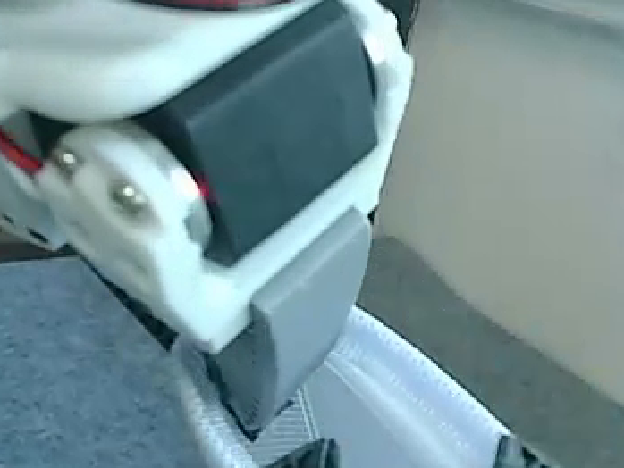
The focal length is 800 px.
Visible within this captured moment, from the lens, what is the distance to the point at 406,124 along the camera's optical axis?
2.321ft

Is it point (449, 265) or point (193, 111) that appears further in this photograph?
point (449, 265)

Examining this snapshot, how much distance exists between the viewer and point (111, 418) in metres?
0.433

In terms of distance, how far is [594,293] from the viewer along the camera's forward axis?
0.538 m

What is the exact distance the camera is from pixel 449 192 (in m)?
0.664

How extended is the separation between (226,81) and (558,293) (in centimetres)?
48.9

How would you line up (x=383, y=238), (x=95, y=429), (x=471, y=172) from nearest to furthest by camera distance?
(x=95, y=429) → (x=471, y=172) → (x=383, y=238)

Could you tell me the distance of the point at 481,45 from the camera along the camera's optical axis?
0.624 meters

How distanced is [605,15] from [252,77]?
442 millimetres

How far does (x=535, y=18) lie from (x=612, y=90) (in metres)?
0.088

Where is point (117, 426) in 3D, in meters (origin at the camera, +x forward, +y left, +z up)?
(0.427, 0.101, -0.100)

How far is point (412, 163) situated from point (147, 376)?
326mm

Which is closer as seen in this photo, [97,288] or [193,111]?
[193,111]

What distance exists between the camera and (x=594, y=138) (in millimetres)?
533

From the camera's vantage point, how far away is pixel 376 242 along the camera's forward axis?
29.45 inches

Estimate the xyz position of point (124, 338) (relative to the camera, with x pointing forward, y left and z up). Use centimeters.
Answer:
(51.7, 11.7, -6.6)

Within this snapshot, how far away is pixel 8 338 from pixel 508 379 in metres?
0.316

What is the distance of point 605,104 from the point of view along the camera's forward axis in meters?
0.525

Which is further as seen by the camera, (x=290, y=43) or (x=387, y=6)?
(x=387, y=6)

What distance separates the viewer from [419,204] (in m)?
0.698

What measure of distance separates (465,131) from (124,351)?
12.40 inches

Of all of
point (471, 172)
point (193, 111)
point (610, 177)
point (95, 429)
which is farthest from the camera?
point (471, 172)

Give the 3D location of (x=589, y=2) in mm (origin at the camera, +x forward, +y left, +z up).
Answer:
(512, -176, 147)
